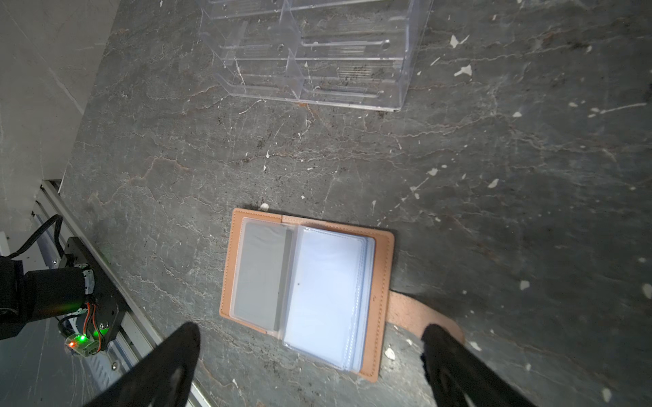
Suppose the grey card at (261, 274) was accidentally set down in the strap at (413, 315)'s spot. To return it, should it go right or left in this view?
left
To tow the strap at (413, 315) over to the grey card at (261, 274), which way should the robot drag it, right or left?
left
